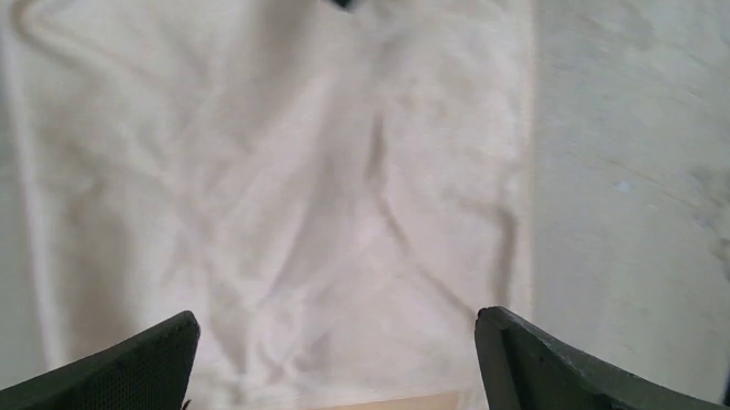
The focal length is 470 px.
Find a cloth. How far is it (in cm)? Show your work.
Pixel: (272, 140)
Opposite edges: (25, 208), (527, 208)
Size in the image = 527 − 25 = 502 px
Actual size ≈ 25.7 cm
Distance from the camera = focal length × actual size / size in the image = 470 × 25.7 / 502 = 24.1 cm
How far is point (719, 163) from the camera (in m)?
0.263
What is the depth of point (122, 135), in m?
0.230
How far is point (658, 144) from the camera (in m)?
0.258
